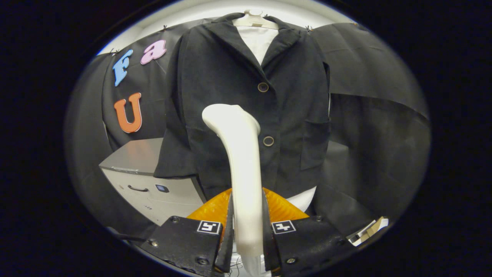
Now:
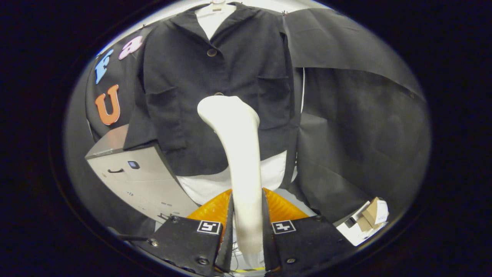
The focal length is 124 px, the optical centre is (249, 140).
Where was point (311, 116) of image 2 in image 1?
[335, 143]
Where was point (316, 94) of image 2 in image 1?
[341, 120]
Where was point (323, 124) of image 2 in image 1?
[345, 151]
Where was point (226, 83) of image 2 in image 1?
[277, 126]
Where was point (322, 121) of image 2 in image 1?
[344, 148]
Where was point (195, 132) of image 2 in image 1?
hidden
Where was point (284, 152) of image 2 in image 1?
[314, 187]
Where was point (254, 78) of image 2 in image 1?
[302, 121]
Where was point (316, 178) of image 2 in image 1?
[331, 201]
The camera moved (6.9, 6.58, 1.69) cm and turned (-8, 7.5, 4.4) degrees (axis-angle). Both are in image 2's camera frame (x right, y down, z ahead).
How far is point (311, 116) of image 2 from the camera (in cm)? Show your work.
Same point in image 1: (335, 143)
Lens distortion: too large to triangulate
Depth ≈ 81.5 cm
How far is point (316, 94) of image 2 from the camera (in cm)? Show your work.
Same point in image 1: (341, 120)
Lens distortion: too large to triangulate
Depth ≈ 70.0 cm
